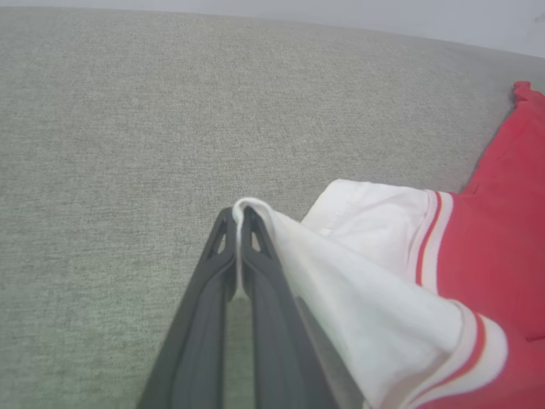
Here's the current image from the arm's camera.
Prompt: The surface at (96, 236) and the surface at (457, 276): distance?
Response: 19.1 cm.

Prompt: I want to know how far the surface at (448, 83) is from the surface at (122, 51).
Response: 32.2 cm.

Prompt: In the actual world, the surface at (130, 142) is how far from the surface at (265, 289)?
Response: 14.4 cm.

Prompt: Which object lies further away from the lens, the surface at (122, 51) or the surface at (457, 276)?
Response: The surface at (122, 51).

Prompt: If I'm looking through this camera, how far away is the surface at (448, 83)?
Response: 29.2 cm.

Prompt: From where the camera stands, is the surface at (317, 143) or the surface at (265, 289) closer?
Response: The surface at (265, 289).

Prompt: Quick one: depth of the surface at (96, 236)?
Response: 13.2 cm.

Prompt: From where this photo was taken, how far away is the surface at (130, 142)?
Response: 16.7 cm.

